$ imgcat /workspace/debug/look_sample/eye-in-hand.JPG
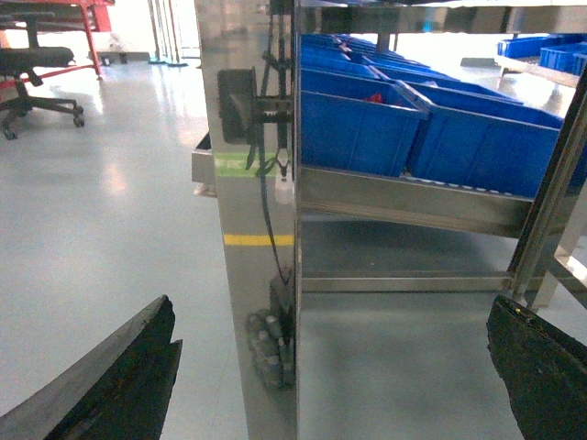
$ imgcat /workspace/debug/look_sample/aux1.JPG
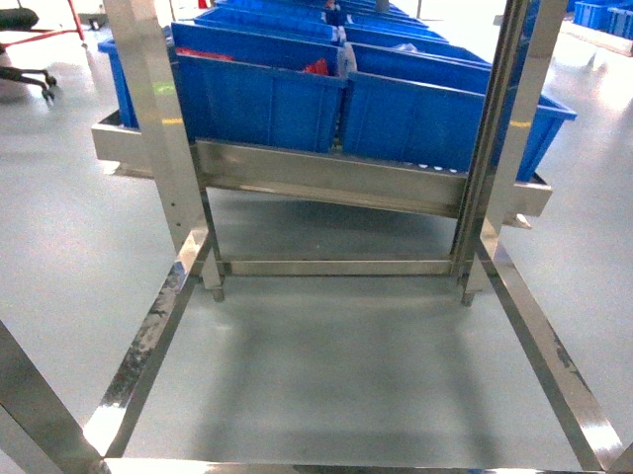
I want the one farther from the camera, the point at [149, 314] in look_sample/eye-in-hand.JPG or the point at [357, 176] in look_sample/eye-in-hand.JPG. the point at [357, 176] in look_sample/eye-in-hand.JPG
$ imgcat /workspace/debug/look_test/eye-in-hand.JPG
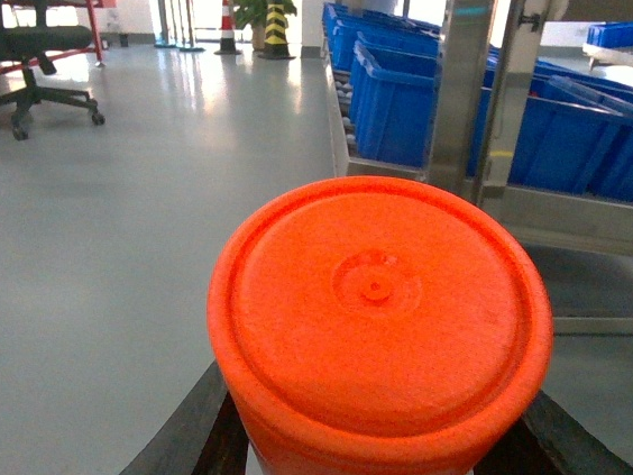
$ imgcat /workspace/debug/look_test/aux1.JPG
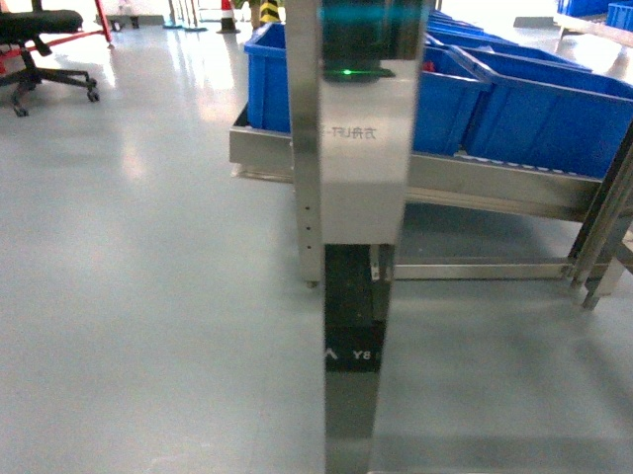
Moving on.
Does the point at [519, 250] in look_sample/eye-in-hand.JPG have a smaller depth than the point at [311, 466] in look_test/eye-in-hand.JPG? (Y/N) N
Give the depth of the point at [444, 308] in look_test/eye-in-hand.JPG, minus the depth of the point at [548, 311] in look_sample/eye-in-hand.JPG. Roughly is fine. -0.86 m
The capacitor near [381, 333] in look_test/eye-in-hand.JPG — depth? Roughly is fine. 0.06 m
